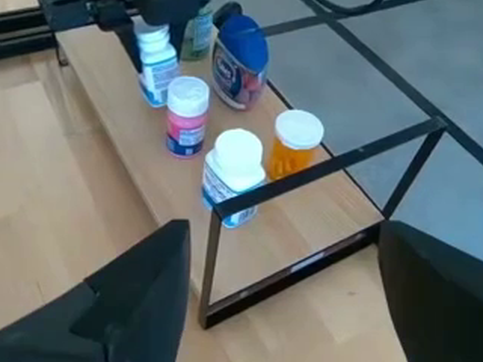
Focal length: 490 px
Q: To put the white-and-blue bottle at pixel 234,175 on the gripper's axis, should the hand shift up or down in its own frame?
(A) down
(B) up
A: A
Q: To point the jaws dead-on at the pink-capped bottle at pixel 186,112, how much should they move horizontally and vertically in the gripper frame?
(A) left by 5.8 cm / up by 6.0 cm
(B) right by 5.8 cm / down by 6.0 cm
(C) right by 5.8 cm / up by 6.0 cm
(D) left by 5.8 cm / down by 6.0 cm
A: D
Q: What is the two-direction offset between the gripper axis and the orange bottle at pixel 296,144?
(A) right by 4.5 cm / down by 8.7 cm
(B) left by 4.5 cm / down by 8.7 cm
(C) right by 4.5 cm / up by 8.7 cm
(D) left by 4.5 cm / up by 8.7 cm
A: A
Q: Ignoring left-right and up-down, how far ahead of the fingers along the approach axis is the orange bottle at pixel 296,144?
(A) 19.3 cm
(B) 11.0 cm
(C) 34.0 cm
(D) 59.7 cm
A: C
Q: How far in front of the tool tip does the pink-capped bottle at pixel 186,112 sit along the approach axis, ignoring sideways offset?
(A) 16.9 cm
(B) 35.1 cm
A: B
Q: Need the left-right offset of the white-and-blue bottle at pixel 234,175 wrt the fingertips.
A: Left by 1.2 cm.
